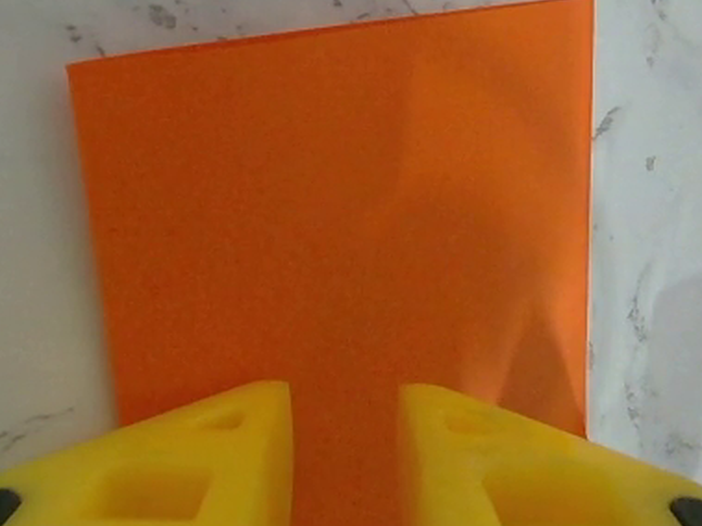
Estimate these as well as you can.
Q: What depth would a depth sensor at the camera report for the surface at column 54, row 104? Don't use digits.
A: Sixty-eight millimetres
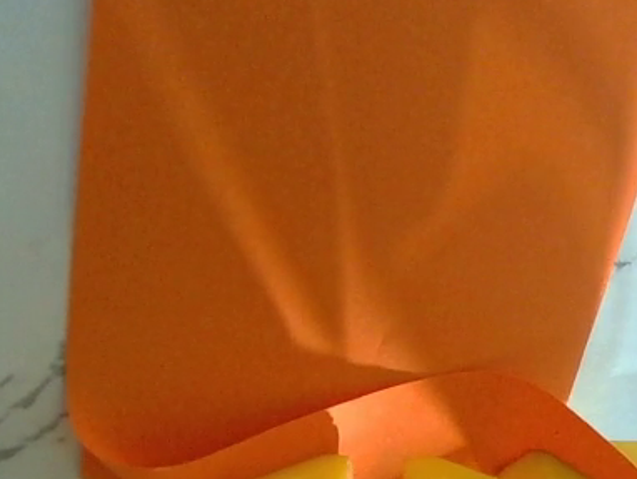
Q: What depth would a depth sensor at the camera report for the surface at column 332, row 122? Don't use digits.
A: Seventy-one millimetres
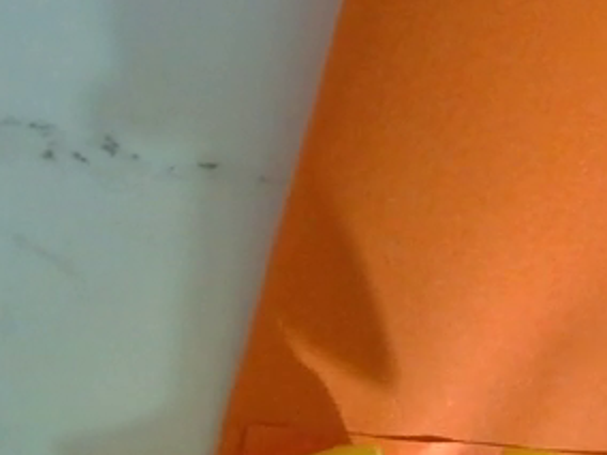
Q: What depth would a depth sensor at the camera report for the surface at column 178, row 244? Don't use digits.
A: Eighty-three millimetres
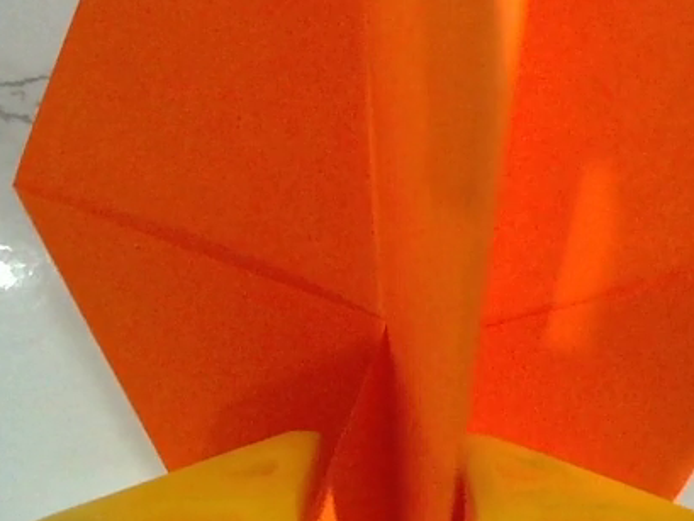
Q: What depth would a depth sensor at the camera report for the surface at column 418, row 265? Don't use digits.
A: One hundred millimetres
